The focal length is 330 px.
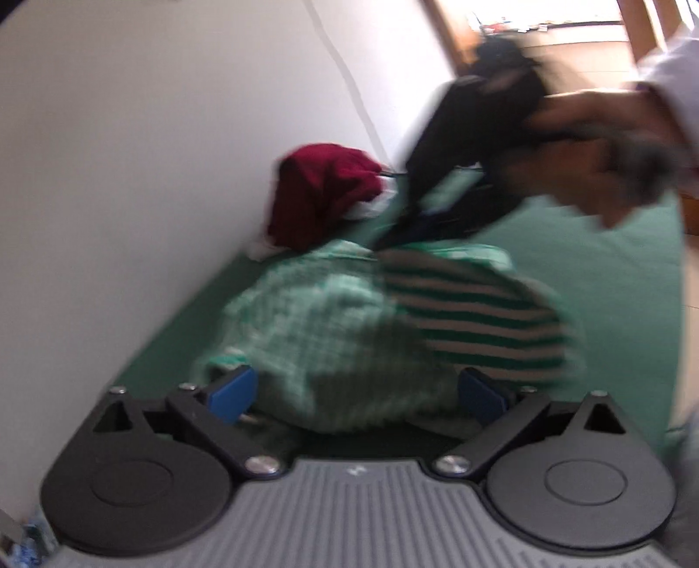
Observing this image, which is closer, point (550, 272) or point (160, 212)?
point (550, 272)

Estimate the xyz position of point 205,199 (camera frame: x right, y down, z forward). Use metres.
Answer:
(-0.352, -0.213, 0.664)

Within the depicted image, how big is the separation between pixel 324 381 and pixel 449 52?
1.54 metres

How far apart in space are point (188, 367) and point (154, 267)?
310 mm

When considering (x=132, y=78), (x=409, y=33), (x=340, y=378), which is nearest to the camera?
(x=340, y=378)

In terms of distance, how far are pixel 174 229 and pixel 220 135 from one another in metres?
0.24

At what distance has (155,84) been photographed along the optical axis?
1.691ft

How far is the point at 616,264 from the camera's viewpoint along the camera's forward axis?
0.748 feet

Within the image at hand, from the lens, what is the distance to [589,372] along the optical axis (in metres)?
0.18

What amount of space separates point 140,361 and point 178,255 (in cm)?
24.9

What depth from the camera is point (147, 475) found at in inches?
1.90

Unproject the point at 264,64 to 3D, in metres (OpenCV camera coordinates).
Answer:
(-0.244, -0.591, 0.669)

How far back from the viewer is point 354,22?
2.640ft

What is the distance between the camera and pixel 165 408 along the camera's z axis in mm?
82

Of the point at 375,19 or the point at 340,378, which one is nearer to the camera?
the point at 340,378

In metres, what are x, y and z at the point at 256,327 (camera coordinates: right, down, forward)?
(-0.098, 0.033, 0.299)

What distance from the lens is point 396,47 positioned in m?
0.95

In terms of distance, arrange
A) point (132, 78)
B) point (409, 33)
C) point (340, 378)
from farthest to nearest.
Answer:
point (409, 33), point (132, 78), point (340, 378)

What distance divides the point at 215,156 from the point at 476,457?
778 millimetres

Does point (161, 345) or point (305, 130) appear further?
point (305, 130)

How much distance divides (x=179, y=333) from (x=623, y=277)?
67.0 centimetres

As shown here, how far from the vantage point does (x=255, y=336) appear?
29.0cm

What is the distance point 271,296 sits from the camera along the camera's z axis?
31.6cm
